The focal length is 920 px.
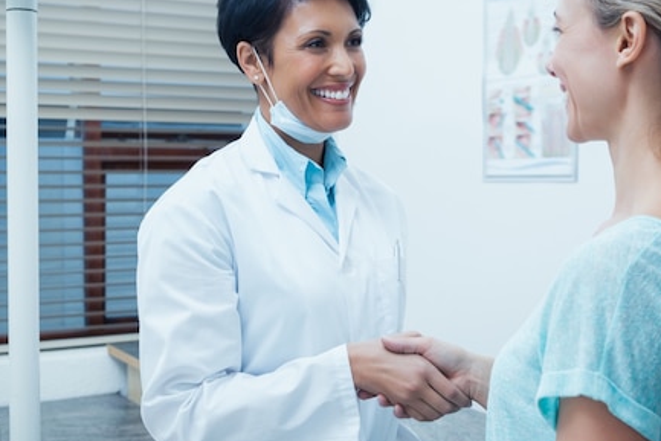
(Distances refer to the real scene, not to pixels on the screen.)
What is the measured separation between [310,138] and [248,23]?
242 millimetres

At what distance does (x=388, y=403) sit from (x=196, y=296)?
1.11ft

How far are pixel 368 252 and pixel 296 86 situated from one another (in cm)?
32

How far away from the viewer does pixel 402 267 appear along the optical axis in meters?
1.71

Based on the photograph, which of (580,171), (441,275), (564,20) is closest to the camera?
(564,20)

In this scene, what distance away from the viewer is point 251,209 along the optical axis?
151 cm

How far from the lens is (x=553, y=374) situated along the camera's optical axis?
798mm

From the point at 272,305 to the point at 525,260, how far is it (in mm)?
1138

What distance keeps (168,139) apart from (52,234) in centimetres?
50

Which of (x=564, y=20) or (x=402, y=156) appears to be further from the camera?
(x=402, y=156)

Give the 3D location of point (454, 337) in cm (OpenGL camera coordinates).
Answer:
(36, -35, -270)

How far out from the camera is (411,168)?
2894 mm

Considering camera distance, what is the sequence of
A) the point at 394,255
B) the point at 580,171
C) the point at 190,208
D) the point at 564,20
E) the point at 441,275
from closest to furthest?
the point at 564,20 < the point at 190,208 < the point at 394,255 < the point at 580,171 < the point at 441,275

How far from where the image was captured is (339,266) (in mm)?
1560

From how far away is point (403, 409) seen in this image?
1418 mm

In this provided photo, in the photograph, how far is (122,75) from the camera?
3.01 metres

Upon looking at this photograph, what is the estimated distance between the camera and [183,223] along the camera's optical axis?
4.61 ft

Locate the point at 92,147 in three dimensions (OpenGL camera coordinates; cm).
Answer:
(-77, 24, -299)

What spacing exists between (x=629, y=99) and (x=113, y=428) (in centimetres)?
204

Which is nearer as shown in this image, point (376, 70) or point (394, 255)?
point (394, 255)

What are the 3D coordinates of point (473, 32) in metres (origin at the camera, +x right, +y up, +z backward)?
(0.40, 0.53, -2.58)

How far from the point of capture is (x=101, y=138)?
119 inches
